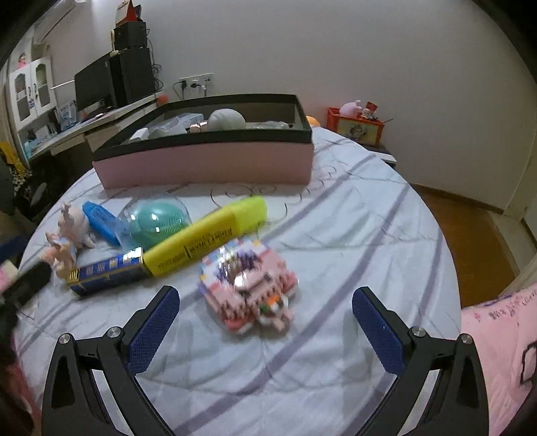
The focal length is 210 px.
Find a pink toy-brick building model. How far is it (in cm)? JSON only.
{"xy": [249, 289], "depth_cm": 10.6}
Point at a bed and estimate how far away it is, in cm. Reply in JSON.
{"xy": [335, 234], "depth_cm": 15.8}
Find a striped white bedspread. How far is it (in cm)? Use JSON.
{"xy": [352, 234], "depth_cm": 15.7}
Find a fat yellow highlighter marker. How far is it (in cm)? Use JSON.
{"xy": [204, 240], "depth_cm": 14.3}
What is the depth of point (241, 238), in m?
0.158
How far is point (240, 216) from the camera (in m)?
0.152
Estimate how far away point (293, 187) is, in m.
0.206
